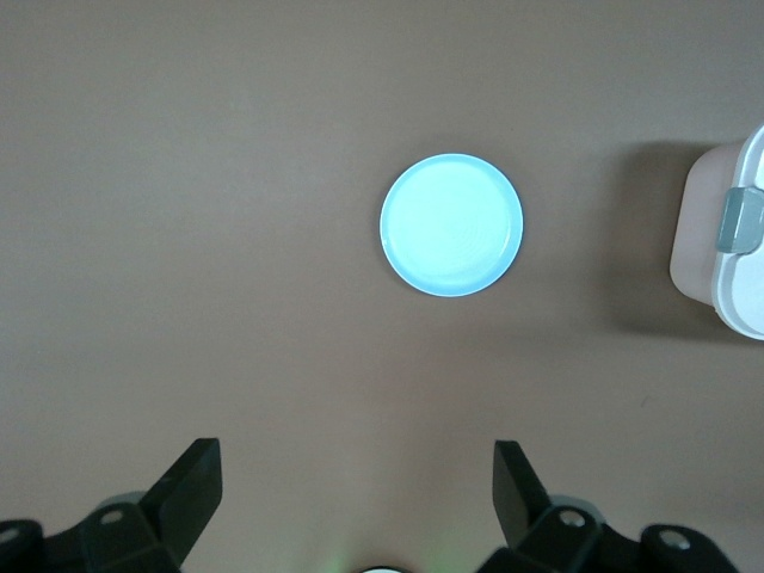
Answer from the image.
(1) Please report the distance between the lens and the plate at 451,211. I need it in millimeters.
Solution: Close to 607 mm.
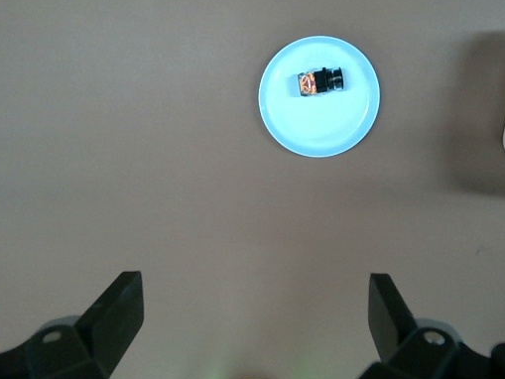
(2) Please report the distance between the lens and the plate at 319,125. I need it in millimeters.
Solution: Close to 607 mm.
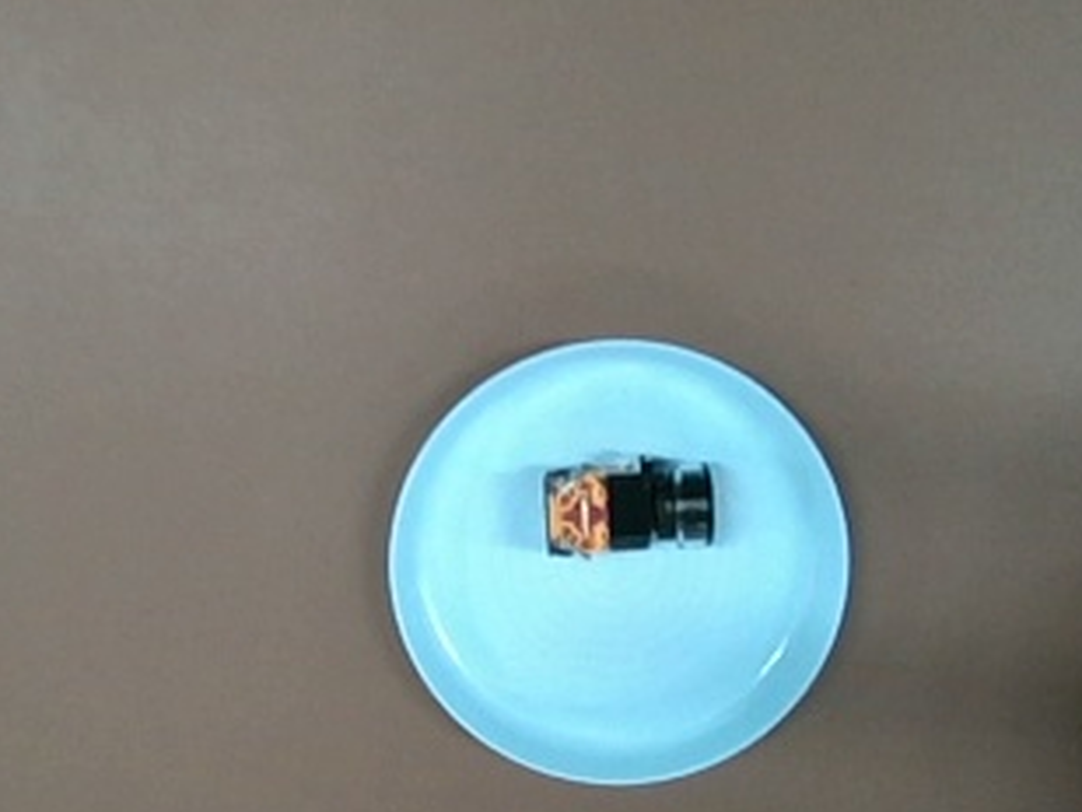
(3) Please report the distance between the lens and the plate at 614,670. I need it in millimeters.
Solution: Close to 571 mm.
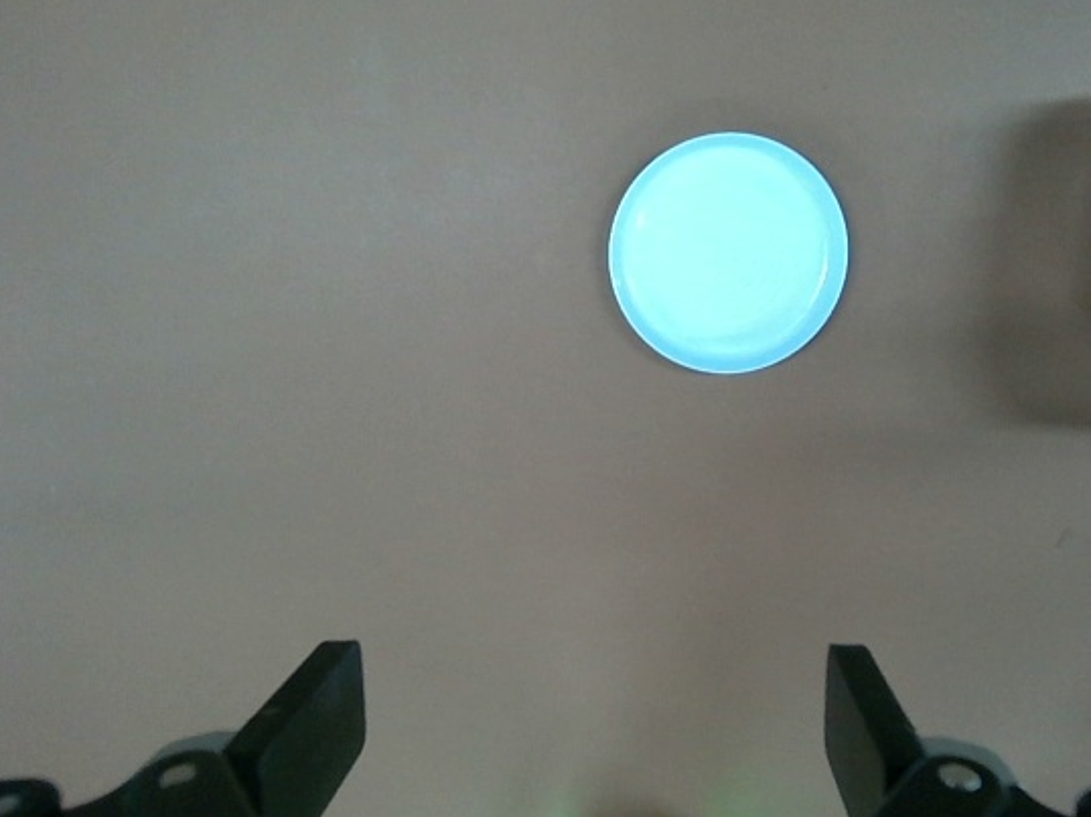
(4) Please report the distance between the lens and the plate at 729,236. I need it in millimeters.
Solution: Close to 615 mm.
